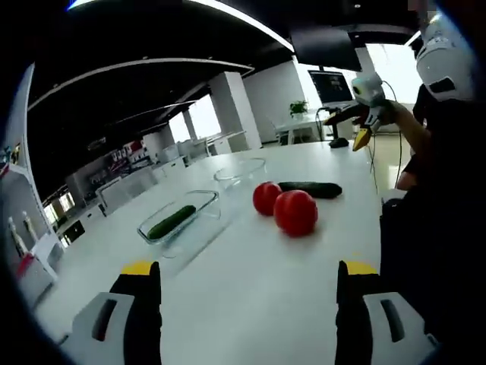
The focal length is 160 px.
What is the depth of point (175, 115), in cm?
570.0
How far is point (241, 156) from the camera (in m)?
0.963
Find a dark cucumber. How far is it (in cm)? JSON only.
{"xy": [171, 222], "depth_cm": 33.3}
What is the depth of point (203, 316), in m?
0.146
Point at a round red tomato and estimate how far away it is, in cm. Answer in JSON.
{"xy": [296, 208], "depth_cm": 22.3}
